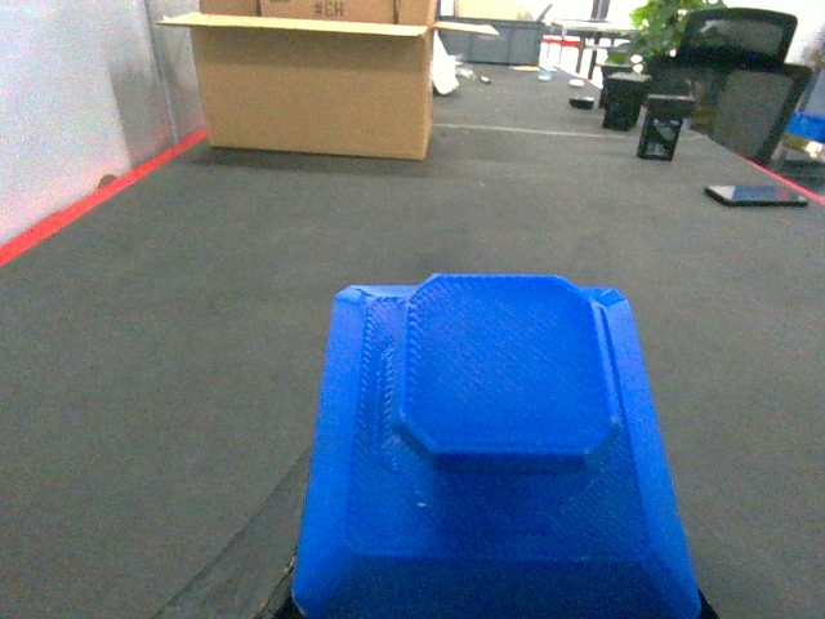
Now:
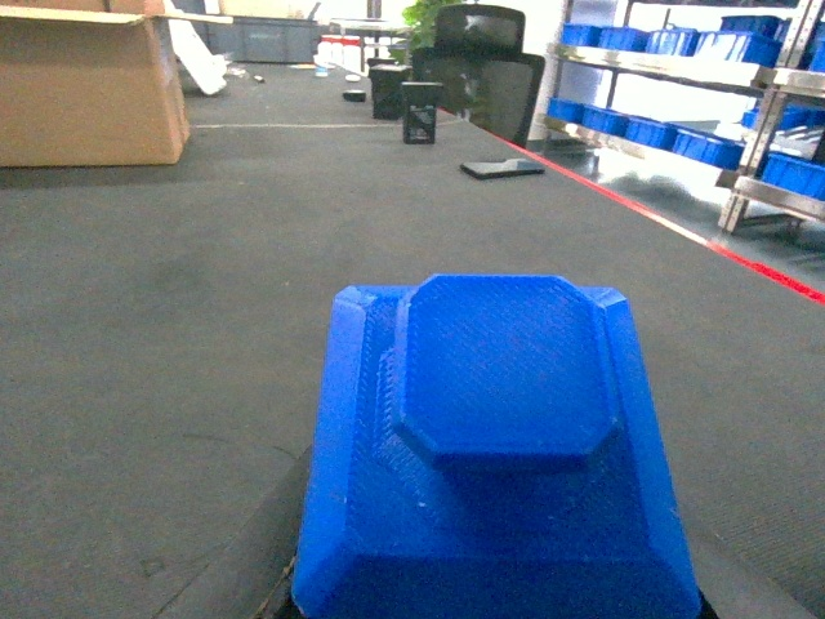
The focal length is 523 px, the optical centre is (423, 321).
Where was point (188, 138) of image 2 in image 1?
[431, 136]
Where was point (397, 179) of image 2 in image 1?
[635, 196]
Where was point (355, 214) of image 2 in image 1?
[594, 229]
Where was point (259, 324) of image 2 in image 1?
hidden
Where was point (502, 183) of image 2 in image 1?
[754, 213]
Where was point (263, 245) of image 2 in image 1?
[509, 249]
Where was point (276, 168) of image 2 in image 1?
[513, 172]
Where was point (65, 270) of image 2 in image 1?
[346, 249]
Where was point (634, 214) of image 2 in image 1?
out of view
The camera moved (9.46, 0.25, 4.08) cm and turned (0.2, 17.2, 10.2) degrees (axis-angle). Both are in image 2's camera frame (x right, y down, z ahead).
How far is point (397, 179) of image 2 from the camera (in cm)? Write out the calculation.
Same point in image 1: (635, 196)
Lens distortion: small
Without the rotation = (635, 196) rotated by (-0.2, -17.2, -10.2) degrees = (445, 186)
Disparity in x = 445 - 397 = 48 px
Pixels from centre = 445 - 423 = 22 px
Depth = (focal length * move right - pixels from centre * move ahead) / disparity = (523 * 9.46 - 22 * 4.08) / 48 = (4947.58 - 89.76) / 48 = 4857.82 / 48 = 101.2 cm
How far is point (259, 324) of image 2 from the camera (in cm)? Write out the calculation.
Same point in image 1: hidden, so can't triangulate
Depth by eye: about 53.1 cm
